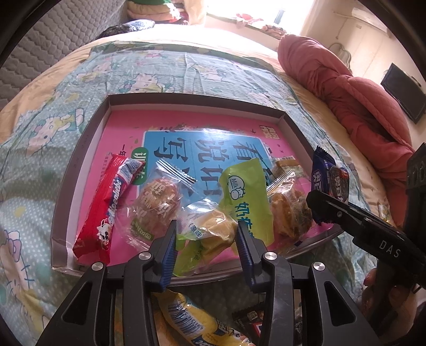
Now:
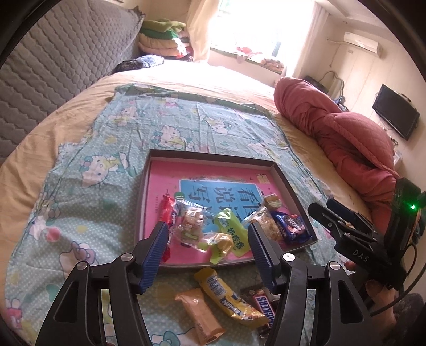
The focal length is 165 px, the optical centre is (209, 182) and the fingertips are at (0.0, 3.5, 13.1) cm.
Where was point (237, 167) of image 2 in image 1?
[233, 115]
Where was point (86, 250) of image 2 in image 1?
[13, 242]
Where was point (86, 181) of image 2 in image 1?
[30, 149]
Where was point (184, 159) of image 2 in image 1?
[156, 105]
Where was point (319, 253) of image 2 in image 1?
[348, 243]
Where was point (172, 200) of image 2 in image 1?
[123, 159]
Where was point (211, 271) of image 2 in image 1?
[173, 295]
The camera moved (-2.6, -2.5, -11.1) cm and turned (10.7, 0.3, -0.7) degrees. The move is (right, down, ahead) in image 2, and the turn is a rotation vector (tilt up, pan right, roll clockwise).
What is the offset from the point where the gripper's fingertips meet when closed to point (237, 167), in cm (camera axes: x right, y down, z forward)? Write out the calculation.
Same point in image 1: (233, 115)
Lens distortion: too large to triangulate
Estimated depth ≈ 38.0 cm
Right of the camera ≈ 6.5 cm
Down from the camera ≈ -3.6 cm
Offset = (right, down, depth) - fingertips = (6.5, -3.6, 38.0) - (0.0, 3.5, 13.1) = (6.5, -7.1, 24.9) cm
Between the fingers? no
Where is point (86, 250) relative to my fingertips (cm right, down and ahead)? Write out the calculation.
Same point in image 1: (13, 242)
Lens distortion: too large to triangulate
Estimated depth ≈ 15.4 cm
Right of the camera ≈ -15.9 cm
Down from the camera ≈ 8.8 cm
Offset = (right, down, depth) - fingertips = (-15.9, 8.8, 15.4) - (0.0, 3.5, 13.1) = (-15.9, 5.3, 2.3) cm
Between the fingers? no
